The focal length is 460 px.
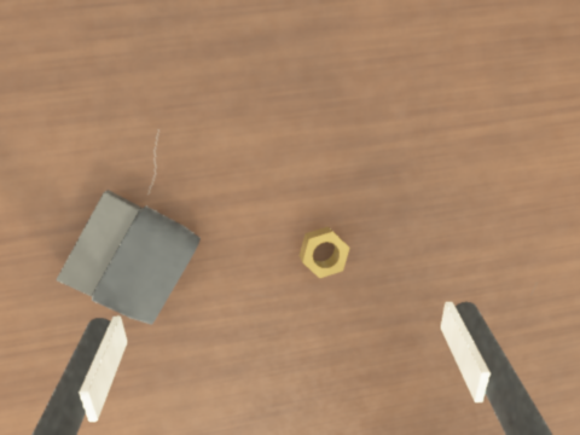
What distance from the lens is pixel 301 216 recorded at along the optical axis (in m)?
0.141

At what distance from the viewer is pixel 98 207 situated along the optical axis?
4.90 inches

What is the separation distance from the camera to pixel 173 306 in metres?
0.141

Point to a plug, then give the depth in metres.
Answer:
(128,257), 0.126 metres

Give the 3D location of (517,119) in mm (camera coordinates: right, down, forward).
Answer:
(72, -31, 144)

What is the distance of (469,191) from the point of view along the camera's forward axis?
0.147 meters

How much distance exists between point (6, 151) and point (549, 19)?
0.161 meters

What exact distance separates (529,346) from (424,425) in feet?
0.155

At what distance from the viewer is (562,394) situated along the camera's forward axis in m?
0.170

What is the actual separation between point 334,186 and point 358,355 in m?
0.058

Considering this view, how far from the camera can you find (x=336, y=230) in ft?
0.470

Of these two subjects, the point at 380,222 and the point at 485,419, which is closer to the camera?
the point at 380,222

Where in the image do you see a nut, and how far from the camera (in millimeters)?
(329,264), 141 millimeters

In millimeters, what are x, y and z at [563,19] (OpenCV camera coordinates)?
(83, -60, 139)

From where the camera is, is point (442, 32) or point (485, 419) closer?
point (442, 32)

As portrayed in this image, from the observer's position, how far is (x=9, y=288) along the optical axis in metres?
0.133

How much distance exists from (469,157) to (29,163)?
129mm

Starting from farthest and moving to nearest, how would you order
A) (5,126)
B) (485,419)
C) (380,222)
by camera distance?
(485,419)
(380,222)
(5,126)

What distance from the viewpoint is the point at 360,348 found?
0.154 m
